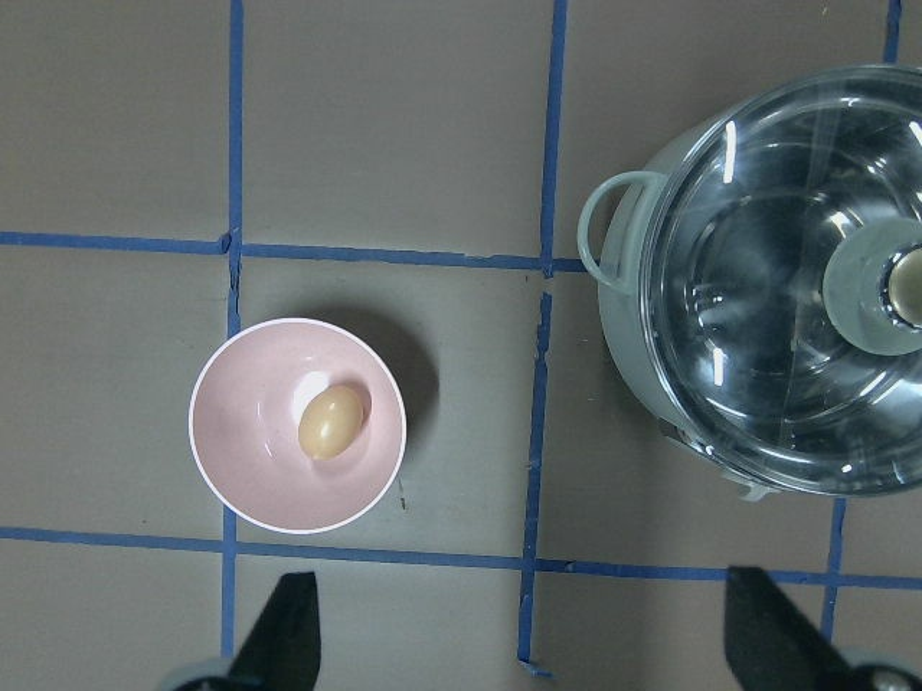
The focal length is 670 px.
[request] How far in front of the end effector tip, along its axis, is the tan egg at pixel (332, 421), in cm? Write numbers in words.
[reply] Thirty-three centimetres
